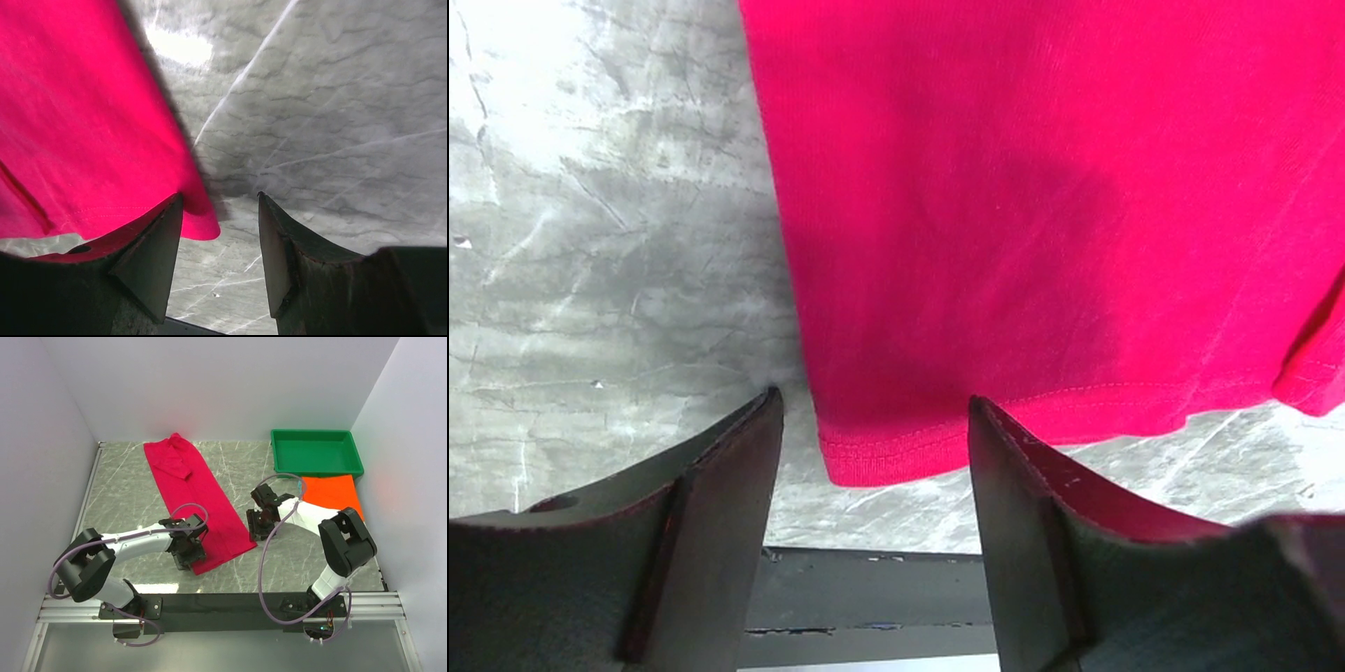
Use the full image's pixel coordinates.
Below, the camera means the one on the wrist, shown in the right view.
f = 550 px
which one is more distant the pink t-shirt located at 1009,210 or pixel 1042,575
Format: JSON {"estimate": "pink t-shirt located at 1009,210"}
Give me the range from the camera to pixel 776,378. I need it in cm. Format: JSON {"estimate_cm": 14.5}
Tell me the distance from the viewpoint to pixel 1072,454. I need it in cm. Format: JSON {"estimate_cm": 19.5}
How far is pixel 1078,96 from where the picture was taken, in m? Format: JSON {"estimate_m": 0.098}
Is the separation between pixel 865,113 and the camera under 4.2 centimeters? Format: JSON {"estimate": false}
